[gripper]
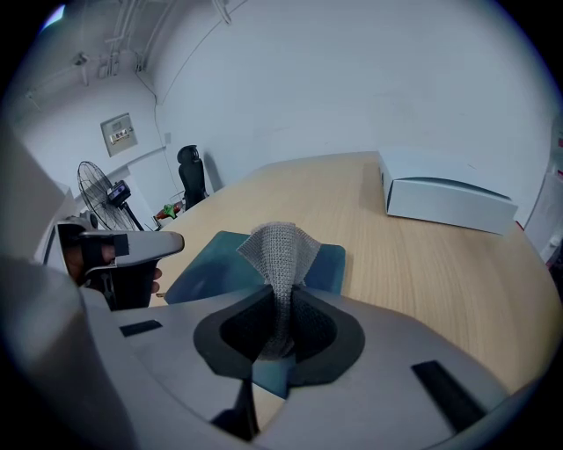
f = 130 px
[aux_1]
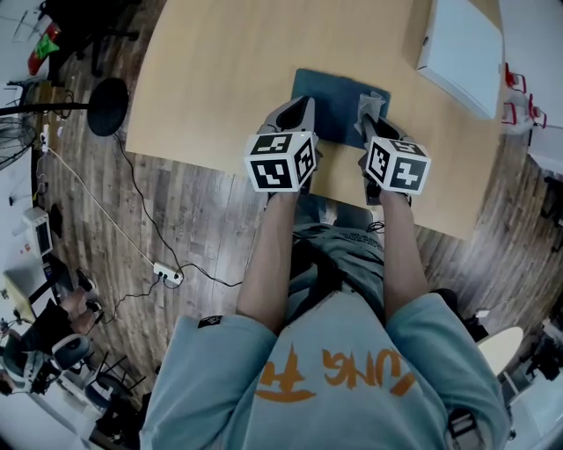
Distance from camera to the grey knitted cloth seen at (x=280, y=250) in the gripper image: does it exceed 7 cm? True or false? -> true
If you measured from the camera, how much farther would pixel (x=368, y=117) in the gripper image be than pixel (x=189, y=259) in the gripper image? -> 27.7 cm
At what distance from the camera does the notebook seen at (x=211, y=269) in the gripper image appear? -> 16.0 cm
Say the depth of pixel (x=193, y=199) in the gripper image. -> 122.5 cm
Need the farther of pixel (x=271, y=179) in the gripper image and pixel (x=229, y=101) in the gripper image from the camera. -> pixel (x=229, y=101) in the gripper image
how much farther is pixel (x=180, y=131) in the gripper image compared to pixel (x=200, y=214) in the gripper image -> 83.5 cm
